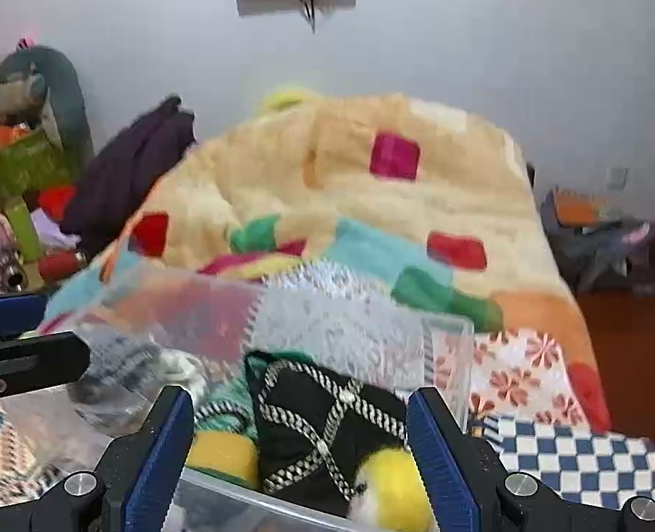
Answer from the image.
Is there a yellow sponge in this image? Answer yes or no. yes
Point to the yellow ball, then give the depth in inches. (394, 494), 6.8 inches
